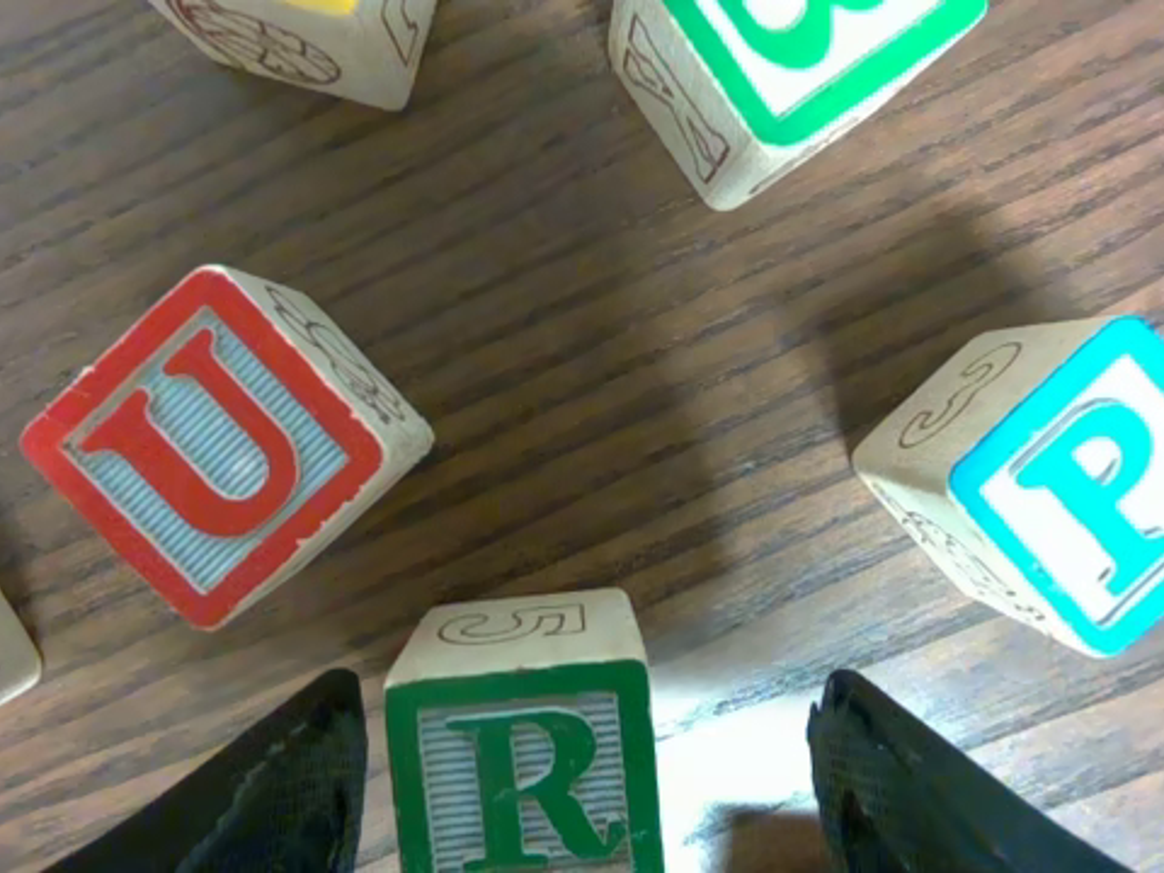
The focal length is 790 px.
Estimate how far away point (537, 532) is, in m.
0.116
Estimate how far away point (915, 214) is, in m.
0.115
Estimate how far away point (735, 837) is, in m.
0.120
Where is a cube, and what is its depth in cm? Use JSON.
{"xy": [515, 692], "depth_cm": 8.6}
